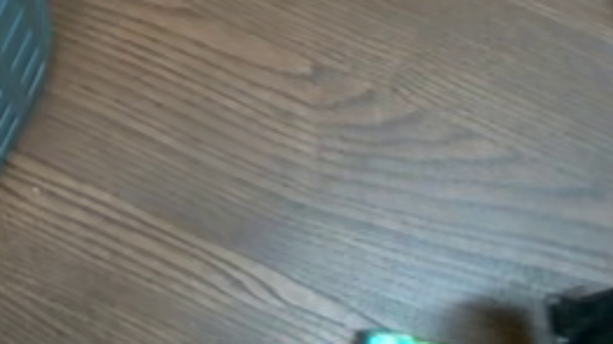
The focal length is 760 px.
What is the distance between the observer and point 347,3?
465 mm

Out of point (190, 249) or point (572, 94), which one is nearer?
point (190, 249)

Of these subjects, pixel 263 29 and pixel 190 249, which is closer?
pixel 190 249

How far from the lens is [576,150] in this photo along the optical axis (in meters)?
0.457

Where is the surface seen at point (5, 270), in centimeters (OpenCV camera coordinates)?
(-16.6, 5.4, 41.2)

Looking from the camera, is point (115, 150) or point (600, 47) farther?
point (600, 47)

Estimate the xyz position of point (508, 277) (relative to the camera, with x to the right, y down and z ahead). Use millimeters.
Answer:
(114, 59, 436)

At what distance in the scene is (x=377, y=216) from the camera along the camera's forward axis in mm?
437

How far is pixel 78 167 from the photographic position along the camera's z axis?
0.428 meters

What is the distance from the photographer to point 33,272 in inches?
16.24

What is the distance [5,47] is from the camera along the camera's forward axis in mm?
320

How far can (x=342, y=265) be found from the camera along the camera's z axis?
0.429 meters

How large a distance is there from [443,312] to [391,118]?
0.378 feet

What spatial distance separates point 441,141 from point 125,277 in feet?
0.647

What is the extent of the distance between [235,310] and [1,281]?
0.424 ft

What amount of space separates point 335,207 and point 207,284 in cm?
8.5

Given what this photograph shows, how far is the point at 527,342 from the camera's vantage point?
429 millimetres

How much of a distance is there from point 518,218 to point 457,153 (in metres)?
0.051

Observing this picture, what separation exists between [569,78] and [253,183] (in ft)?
0.664

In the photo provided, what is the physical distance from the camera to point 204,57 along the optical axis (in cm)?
44.9

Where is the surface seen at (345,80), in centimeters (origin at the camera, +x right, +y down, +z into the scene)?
(2.2, -5.4, 45.4)
